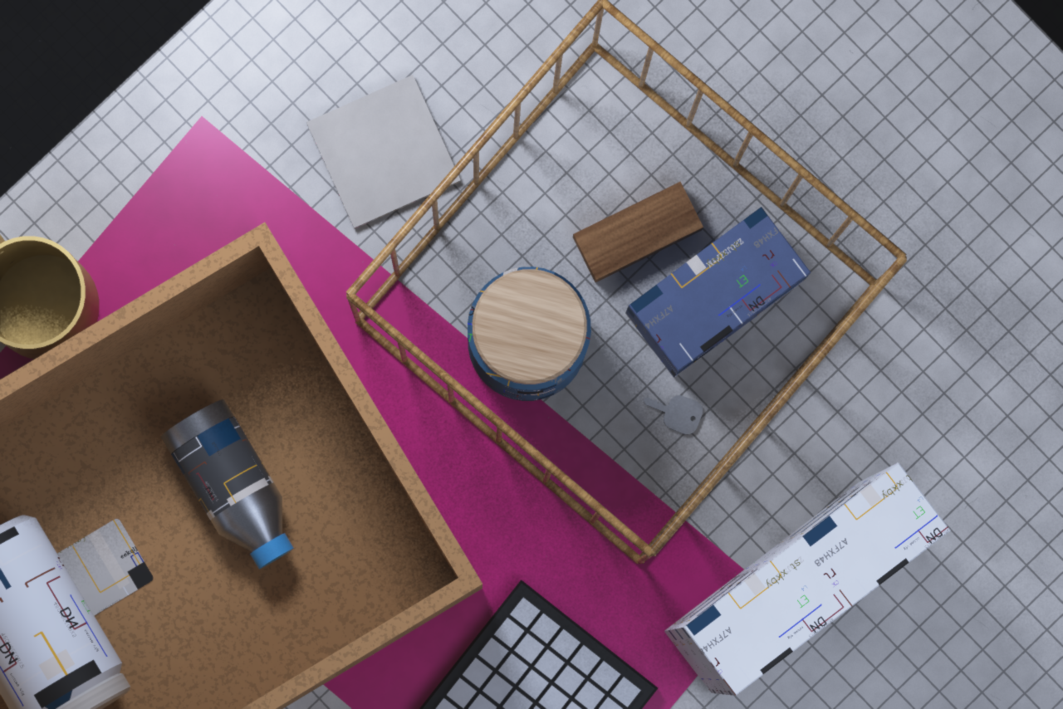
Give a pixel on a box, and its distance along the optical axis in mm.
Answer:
(807, 581), 2855 mm

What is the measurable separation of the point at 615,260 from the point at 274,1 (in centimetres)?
32.5

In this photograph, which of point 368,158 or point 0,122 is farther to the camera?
point 0,122

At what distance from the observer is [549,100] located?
3172mm

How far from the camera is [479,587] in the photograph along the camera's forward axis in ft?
9.978

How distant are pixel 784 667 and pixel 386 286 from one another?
1.351 feet

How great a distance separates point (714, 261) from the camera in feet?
10.167

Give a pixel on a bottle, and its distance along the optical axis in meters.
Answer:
(230,481), 3.097 meters

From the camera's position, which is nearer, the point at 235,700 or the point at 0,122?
the point at 235,700

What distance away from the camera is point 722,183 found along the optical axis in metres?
3.176

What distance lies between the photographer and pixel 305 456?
315.4 centimetres

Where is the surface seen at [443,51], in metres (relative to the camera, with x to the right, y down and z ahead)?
(-0.066, -0.228, 3.181)

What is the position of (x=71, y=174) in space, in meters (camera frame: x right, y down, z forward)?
(-0.346, -0.135, 3.171)

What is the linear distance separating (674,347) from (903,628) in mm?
278

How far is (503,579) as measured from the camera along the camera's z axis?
10.340ft

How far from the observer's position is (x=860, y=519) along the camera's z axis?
9.380 ft

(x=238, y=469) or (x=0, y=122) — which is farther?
(x=0, y=122)

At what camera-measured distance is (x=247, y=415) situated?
10.352ft

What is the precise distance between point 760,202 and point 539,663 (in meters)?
0.384
